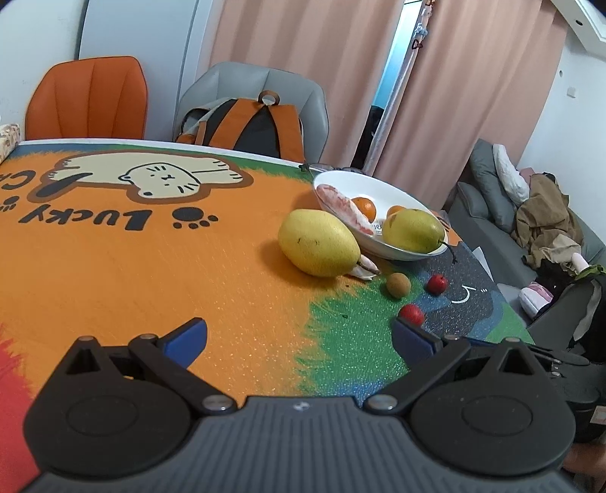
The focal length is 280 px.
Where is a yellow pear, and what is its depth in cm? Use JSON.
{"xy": [314, 240], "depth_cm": 24.7}
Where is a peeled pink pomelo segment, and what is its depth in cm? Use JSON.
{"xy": [337, 202], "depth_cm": 31.4}
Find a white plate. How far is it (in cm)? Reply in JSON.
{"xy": [354, 185], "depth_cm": 43.7}
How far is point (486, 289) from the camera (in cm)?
36.3
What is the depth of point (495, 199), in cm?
164.9
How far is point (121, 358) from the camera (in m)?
0.08
